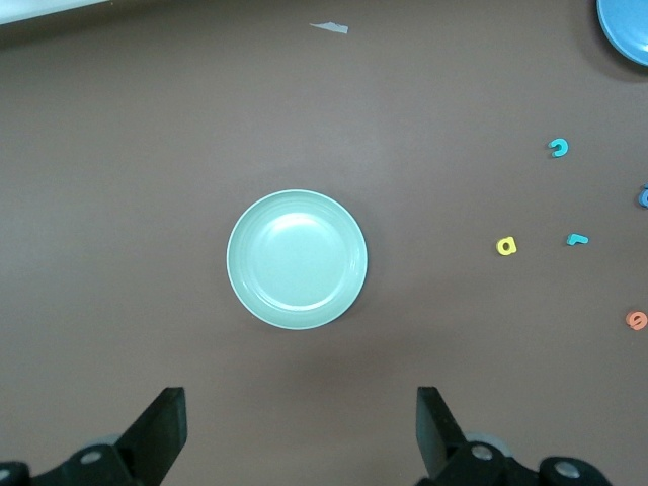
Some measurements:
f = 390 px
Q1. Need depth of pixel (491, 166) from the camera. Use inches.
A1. ~22.0 in

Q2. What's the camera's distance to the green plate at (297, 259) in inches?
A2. ~22.4 in

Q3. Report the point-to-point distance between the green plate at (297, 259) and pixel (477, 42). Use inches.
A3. ~15.7 in

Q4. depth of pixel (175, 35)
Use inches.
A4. ~21.9 in

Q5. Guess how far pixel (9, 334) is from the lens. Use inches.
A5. ~23.4 in

